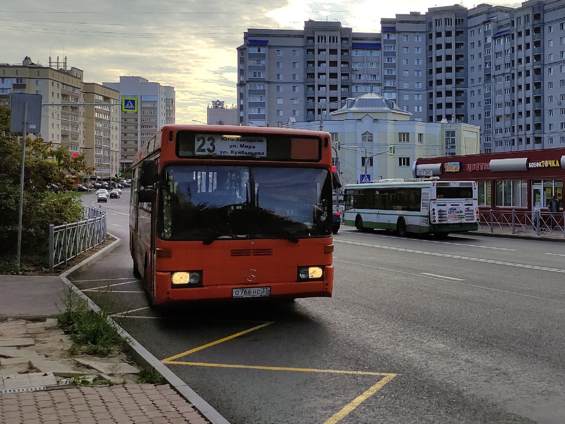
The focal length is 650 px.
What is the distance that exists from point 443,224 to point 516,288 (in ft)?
53.7

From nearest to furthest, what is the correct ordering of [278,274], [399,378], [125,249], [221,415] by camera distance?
[221,415]
[399,378]
[278,274]
[125,249]

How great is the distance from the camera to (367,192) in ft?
113

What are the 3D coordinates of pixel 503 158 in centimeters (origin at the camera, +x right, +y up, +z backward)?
(1290, 315, -3808)

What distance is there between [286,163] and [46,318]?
392cm

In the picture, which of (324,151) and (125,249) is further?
(125,249)

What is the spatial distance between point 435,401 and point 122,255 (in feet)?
53.0

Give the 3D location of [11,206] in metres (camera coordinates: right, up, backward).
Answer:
(-6.45, 0.13, -15.37)

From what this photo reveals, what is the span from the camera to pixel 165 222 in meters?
8.48

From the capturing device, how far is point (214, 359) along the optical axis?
276 inches

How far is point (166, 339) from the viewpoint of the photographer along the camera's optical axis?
26.5 feet

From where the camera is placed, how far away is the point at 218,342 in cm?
783

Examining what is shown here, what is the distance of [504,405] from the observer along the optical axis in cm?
533

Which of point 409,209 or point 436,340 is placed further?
point 409,209

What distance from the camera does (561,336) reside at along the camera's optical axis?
312 inches

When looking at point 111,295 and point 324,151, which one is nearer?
point 324,151

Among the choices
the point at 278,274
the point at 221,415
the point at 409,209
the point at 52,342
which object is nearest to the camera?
the point at 221,415

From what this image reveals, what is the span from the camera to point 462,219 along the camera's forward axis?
94.5 feet

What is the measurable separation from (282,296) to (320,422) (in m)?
3.85

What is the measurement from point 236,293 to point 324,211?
1.71 m

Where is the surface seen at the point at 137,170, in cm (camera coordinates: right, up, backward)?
(-302, 87, -1349)

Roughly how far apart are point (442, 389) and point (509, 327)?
10.4 ft

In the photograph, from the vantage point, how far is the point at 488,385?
233 inches
